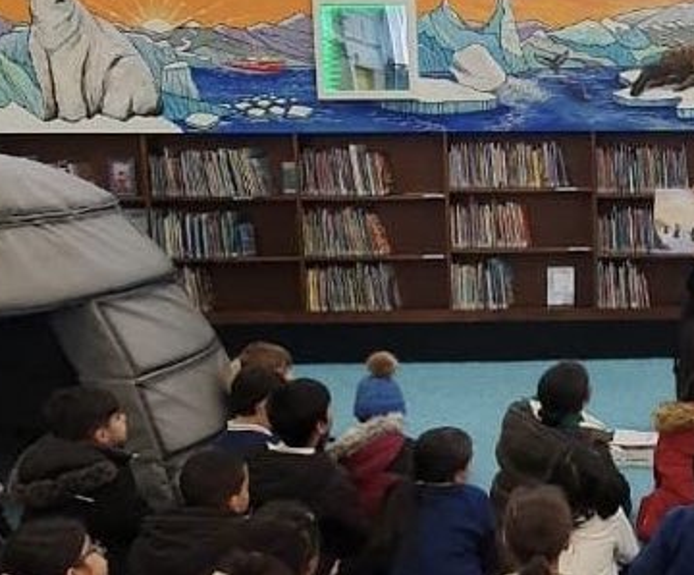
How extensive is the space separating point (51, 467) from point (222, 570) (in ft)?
3.21

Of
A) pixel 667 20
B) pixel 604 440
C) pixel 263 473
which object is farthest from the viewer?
pixel 667 20

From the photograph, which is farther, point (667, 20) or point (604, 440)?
point (667, 20)

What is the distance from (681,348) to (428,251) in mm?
2207

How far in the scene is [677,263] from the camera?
6.52 metres

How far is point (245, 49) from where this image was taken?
6.29 meters

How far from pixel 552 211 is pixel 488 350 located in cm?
100

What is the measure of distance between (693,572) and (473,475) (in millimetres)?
1892

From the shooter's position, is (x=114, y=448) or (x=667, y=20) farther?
(x=667, y=20)

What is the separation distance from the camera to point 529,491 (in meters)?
2.52

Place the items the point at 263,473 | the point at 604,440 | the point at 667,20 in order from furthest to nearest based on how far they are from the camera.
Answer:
the point at 667,20 > the point at 604,440 > the point at 263,473

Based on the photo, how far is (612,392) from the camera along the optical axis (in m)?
5.79

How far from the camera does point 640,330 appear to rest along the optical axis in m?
6.52

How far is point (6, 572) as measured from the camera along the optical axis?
2.42 m

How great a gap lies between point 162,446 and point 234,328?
273cm

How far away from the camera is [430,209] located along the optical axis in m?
6.68

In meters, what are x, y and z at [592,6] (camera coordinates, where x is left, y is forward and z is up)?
(-1.50, 6.04, 1.71)

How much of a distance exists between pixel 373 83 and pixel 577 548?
397cm

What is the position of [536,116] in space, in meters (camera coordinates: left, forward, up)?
(-1.18, 6.22, 1.06)

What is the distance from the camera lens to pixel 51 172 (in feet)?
14.7

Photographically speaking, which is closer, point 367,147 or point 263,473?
point 263,473

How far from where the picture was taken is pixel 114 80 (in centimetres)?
640

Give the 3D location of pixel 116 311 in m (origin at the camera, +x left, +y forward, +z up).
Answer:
(0.92, 4.18, -0.09)
